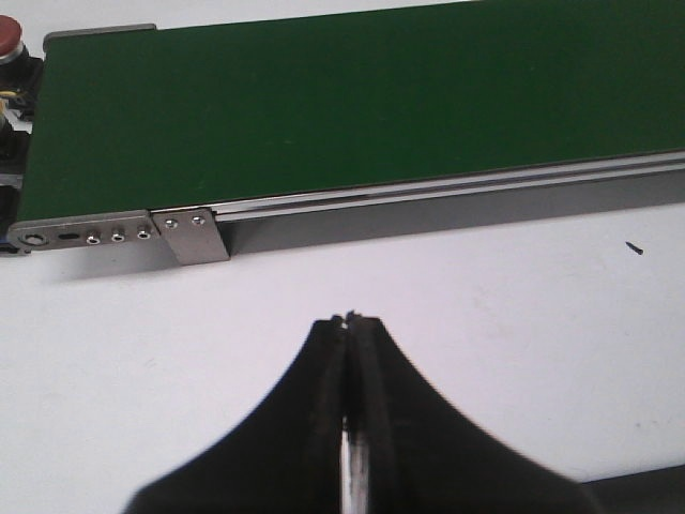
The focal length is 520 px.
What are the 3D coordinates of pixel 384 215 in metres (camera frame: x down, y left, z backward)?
(-0.013, -0.031, -0.387)

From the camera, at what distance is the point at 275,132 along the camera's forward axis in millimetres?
335

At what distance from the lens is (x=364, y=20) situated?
382 mm

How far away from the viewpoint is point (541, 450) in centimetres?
31.2

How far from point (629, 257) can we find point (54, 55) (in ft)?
1.391

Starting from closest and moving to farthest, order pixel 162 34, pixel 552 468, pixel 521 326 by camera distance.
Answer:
pixel 552 468
pixel 521 326
pixel 162 34

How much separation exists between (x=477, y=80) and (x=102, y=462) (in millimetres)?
333

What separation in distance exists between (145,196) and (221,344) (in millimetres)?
105

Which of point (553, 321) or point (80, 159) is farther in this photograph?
point (553, 321)

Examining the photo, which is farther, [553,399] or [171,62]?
[171,62]

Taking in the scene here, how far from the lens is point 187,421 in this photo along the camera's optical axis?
0.318 metres

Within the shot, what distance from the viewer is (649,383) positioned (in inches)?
13.00

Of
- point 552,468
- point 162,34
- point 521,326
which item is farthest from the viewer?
point 162,34

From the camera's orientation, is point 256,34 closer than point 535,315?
No

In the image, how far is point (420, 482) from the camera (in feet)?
0.197

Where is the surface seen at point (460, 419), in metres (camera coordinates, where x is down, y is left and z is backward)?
(0.027, -0.017, -0.077)

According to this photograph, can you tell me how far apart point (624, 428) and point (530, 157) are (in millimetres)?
172

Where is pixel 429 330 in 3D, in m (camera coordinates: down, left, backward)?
(0.064, -0.057, -0.346)

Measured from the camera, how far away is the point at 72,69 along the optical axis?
14.08 inches

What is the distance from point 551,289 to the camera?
1.181ft

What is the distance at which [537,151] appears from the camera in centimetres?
32.7

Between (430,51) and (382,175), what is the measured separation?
0.360 ft

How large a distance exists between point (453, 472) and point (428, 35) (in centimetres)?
35.8
